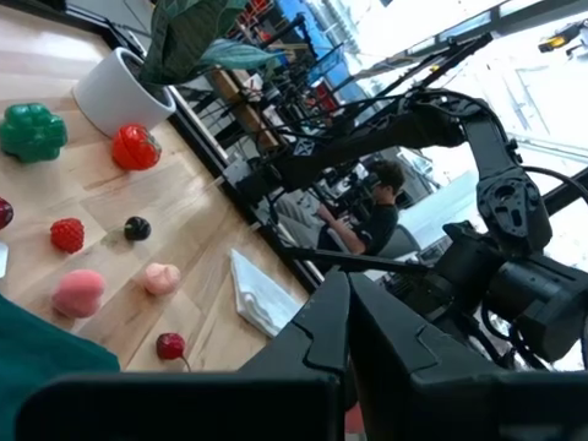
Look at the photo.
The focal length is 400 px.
Q1. If I'm looking through this camera, how far away is the pot seen at (119, 85)?
A. 47.3 centimeters
B. 82.9 centimeters
C. 27.0 centimeters
A1. A.

Q2. Judging from the image, how far is the scattered produce seen at (79, 294) from the spot at (168, 216)?
A. 23.5 centimeters
B. 13.6 centimeters
C. 7.8 centimeters
D. 4.5 centimeters
A2. A.

Q3. Please determine whether the spot at (417, 47) is closer to the camera than the scattered produce seen at (79, 294).
A. No
B. Yes
A3. A.

Q4. Tell me the distance from the viewpoint to the spot at (132, 292).
A. 8.9 centimeters
B. 36.4 centimeters
C. 18.0 centimeters
A4. B.

